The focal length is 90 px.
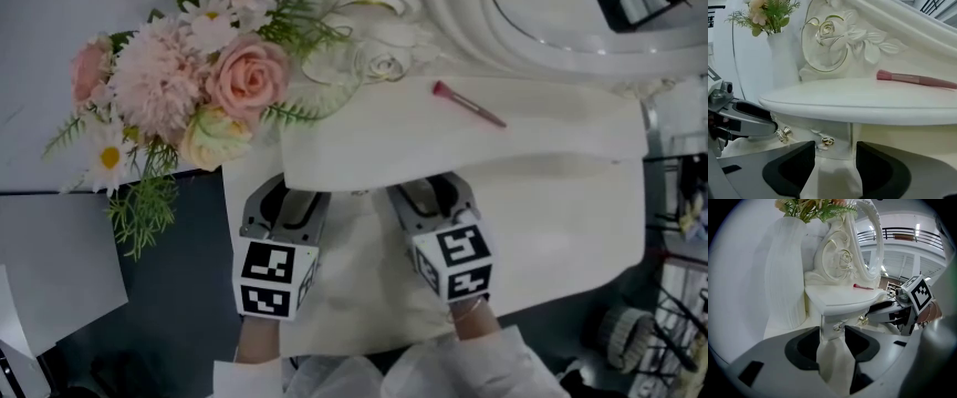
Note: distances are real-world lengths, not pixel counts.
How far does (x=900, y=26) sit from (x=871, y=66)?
0.283ft

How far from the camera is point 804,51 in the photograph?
200 mm

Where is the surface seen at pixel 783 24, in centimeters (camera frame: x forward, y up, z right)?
(18.9, 20.8, -13.7)

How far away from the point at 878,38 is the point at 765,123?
244 mm

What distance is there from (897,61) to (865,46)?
2.52 inches

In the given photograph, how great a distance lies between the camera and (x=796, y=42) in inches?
9.52

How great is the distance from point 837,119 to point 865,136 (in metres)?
0.107

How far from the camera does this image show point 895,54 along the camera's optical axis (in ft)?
0.413

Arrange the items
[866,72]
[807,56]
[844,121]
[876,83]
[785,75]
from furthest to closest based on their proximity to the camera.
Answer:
[785,75]
[807,56]
[866,72]
[876,83]
[844,121]

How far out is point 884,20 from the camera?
0.105 meters

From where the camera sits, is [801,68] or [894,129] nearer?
[894,129]

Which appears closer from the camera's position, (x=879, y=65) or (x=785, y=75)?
(x=879, y=65)

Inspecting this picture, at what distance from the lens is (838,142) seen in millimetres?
96

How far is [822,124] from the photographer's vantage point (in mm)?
92

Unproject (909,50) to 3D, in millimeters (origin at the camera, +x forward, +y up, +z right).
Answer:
(111, 83, 129)

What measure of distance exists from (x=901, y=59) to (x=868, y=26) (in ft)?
0.277

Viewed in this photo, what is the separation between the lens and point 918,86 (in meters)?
0.084

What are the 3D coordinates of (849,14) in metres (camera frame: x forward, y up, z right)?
(0.129, 0.159, 0.030)

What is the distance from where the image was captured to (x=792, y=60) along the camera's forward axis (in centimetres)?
23.5

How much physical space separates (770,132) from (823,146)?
0.344 ft

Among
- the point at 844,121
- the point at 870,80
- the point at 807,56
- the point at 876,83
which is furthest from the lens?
the point at 807,56

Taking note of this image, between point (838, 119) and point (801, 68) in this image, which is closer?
point (838, 119)

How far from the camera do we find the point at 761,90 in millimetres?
504
